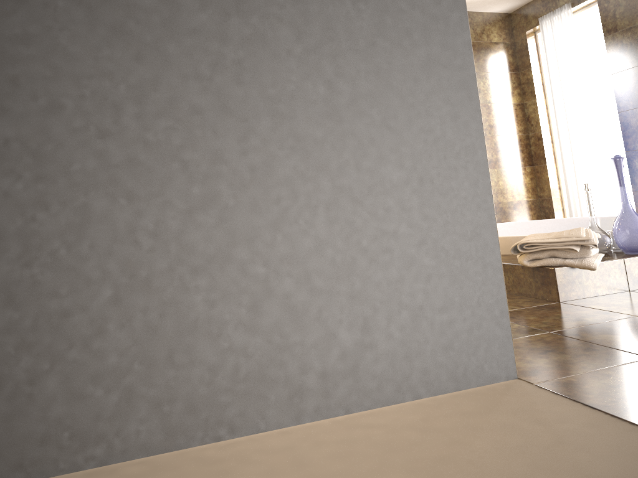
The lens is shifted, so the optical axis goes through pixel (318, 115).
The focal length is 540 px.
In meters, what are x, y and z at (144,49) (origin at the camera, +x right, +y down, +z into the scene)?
(-0.35, -0.13, 1.08)

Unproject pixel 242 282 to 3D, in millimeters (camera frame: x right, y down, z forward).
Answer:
(-150, 325, 1047)

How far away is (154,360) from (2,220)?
0.37 metres

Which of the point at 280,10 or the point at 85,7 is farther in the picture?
the point at 280,10

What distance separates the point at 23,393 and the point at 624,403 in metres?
1.07

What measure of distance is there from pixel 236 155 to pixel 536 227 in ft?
11.7

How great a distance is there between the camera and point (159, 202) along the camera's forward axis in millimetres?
1029

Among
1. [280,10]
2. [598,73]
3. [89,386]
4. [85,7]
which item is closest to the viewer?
[89,386]

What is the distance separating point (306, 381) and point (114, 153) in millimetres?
577

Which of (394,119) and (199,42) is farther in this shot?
(394,119)

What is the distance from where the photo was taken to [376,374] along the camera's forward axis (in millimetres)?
1093

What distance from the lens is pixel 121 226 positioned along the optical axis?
100 cm

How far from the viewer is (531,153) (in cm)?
596

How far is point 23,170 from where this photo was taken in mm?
968

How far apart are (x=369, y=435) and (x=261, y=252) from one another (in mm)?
376

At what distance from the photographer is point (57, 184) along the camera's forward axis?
3.22ft

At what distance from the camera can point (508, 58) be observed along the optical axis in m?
6.12

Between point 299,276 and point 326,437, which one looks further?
point 299,276

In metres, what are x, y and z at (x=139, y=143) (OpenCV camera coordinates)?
(-0.35, 0.05, 1.04)

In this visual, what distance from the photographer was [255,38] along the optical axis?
1.15 meters

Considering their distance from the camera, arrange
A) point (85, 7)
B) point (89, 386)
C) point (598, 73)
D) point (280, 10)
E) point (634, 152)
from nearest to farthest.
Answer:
point (89, 386), point (85, 7), point (280, 10), point (634, 152), point (598, 73)

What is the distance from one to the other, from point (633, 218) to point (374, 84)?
5.25ft

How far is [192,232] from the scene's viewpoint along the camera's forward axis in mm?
1037
